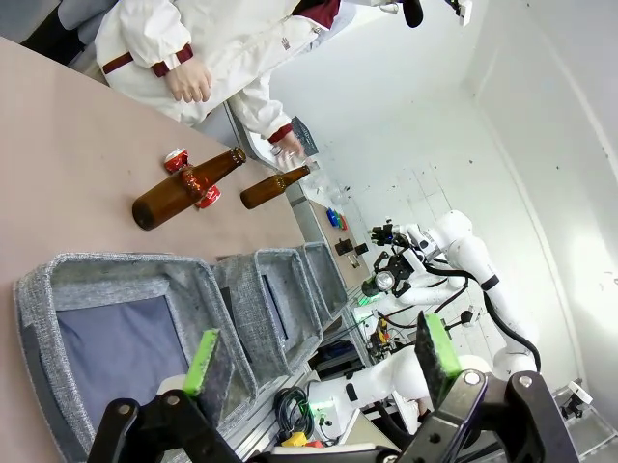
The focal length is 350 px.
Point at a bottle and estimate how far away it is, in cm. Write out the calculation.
Position in the image: (177, 193)
Edges: (178, 170), (199, 201)
Apparent size = √((199 − 178)² + (201 − 170)²) = 37 px
Real size ≈ 5.3 cm
Distance from the camera = focal length × real size ÷ apparent size = 350 × 5.3 ÷ 37 = 50.1 cm
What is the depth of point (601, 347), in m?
2.518
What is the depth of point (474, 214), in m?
3.454
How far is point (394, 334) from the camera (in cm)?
277.9
